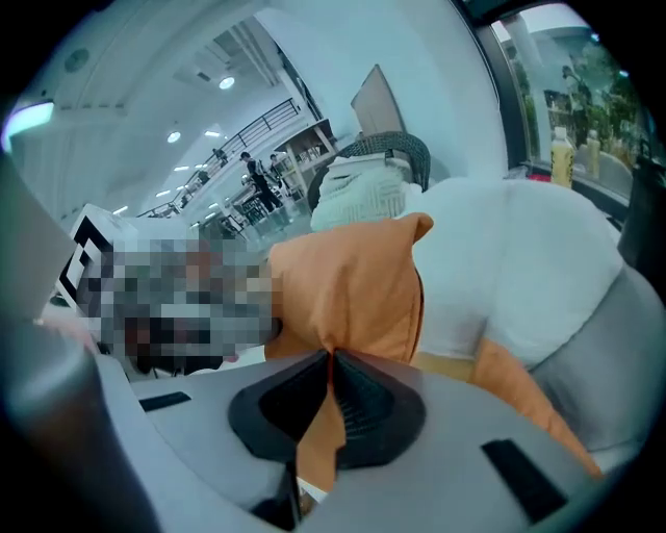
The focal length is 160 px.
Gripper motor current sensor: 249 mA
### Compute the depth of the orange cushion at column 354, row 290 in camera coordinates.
108 mm

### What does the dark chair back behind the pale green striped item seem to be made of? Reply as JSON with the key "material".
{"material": "wicker"}

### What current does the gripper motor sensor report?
249 mA

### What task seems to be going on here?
The gripper seems to be picking up or arranging an orange cushion.

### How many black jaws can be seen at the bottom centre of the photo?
There are two black jaws.

